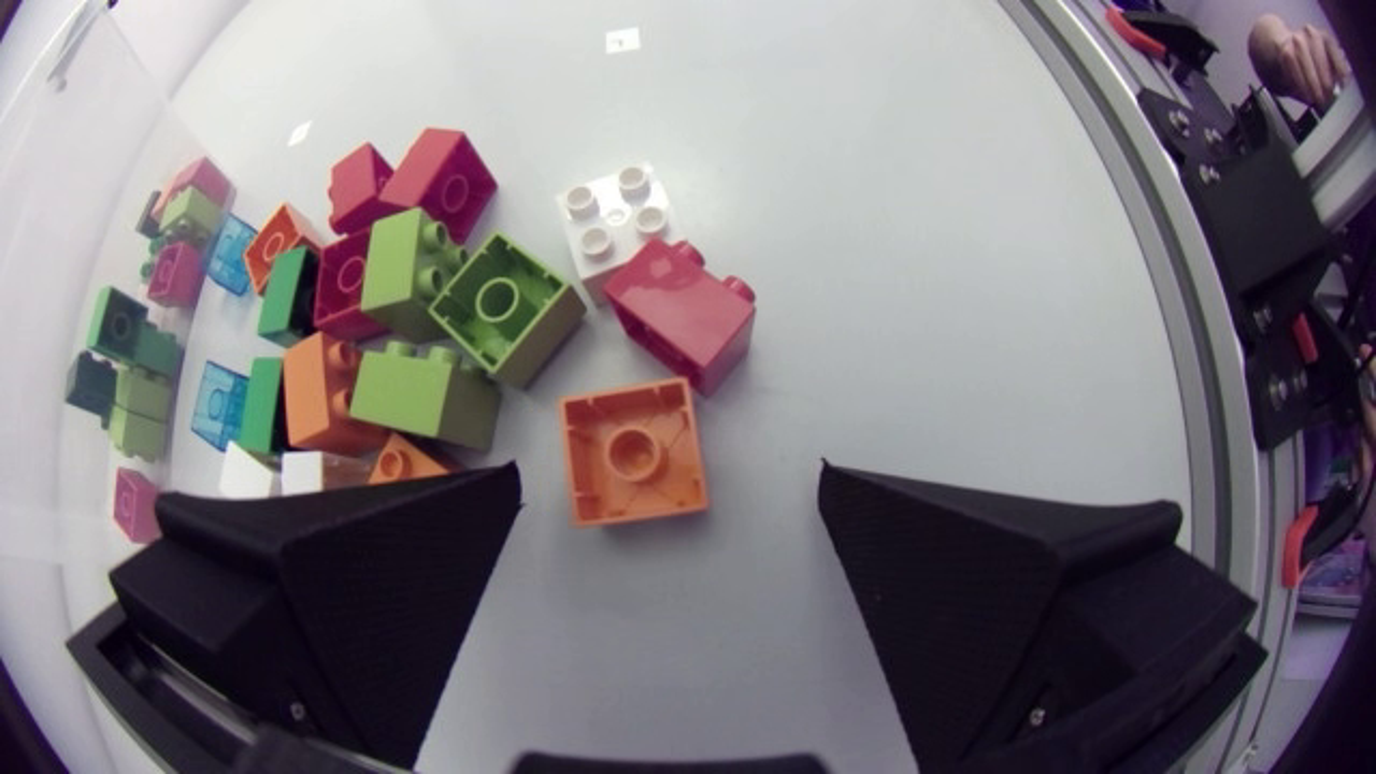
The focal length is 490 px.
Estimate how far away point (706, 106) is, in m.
0.169
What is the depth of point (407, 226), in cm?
12.8
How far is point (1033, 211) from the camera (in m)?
0.143
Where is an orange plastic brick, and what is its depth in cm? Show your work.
Pixel: (633, 454)
Edges: (566, 462), (698, 443)
Apparent size = √((698 - 566)² + (462 - 443)²) = 133 px
Actual size ≈ 3.2 cm
Depth = focal length · actual size / apparent size = 490 · 3.2 / 133 = 11.8 cm
